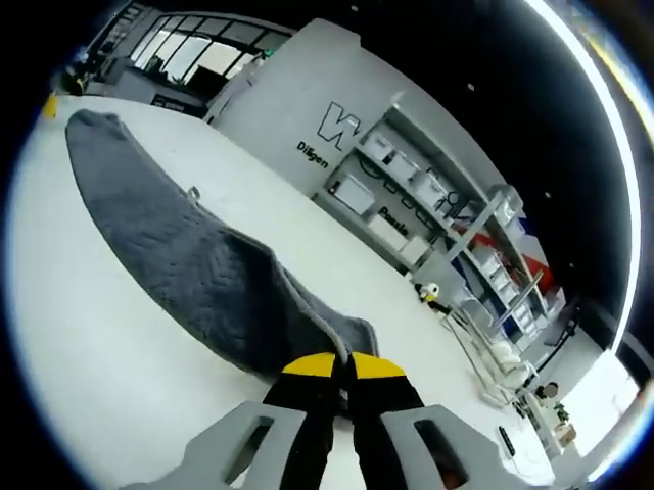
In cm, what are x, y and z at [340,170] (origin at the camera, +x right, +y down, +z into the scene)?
(1.8, -99.6, 244.6)

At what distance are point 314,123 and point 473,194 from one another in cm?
206.6

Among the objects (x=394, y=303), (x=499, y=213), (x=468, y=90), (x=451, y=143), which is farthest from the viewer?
(x=451, y=143)

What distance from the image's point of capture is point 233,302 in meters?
0.189

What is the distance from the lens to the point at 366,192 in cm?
216.9

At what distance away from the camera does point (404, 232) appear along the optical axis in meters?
2.679

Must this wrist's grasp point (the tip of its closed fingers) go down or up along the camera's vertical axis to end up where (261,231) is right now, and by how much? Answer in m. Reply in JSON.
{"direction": "up", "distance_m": 0.098}

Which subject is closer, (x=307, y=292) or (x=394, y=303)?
(x=307, y=292)

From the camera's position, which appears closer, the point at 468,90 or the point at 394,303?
the point at 394,303

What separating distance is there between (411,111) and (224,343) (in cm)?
293.2

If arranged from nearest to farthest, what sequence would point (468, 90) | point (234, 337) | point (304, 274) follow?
point (234, 337) < point (304, 274) < point (468, 90)

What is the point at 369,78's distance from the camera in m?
2.011

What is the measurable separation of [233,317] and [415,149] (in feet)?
9.014

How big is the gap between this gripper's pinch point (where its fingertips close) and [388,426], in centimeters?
7.2

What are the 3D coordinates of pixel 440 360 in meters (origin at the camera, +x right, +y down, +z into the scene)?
(0.263, 0.275, 0.468)

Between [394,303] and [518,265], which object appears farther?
[518,265]

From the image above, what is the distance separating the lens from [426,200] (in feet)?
6.468

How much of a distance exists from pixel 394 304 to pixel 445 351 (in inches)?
8.76

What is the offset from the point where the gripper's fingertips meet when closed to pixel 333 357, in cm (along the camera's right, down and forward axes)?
(-1.4, -0.5, -3.0)

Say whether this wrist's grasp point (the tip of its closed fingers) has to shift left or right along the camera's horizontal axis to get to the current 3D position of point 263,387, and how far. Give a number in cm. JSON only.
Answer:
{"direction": "left", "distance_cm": 7.6}

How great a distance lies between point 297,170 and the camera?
2.470m

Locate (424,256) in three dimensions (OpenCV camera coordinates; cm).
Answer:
(100.7, 2.6, 242.6)

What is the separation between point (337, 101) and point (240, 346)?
2.769 meters

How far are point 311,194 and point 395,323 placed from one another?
7.612ft

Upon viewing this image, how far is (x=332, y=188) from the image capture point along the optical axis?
2.178 metres

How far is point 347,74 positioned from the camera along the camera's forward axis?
198.2cm

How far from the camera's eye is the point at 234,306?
187mm
